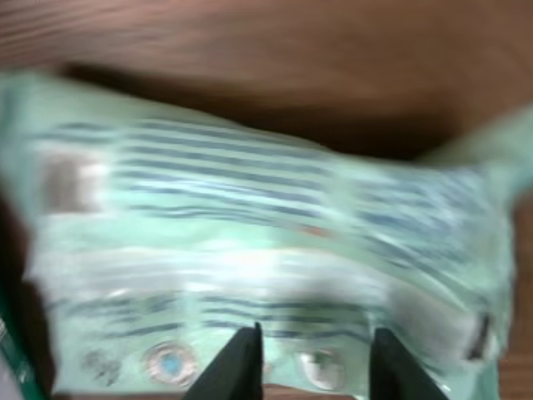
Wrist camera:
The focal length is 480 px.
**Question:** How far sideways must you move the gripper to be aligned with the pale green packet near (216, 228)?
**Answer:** 2.1cm to the left, approximately.

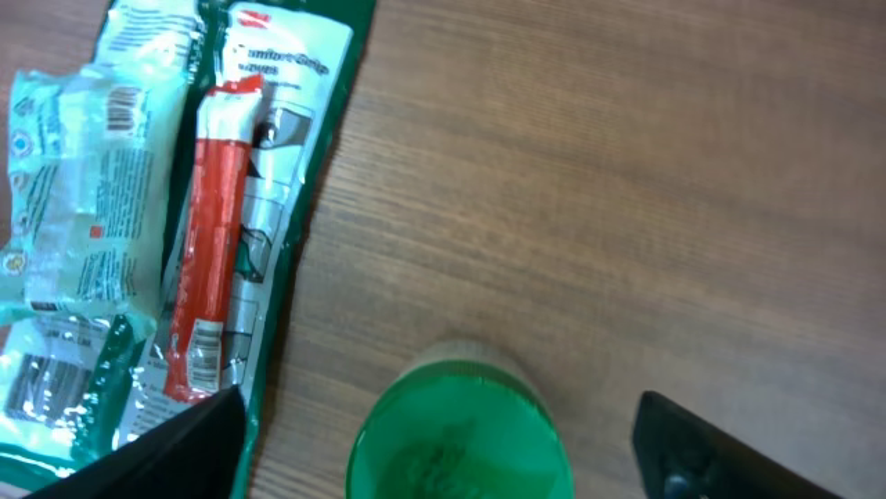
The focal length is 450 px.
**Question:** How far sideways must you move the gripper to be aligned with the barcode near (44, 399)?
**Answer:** 19.0cm to the left, approximately.

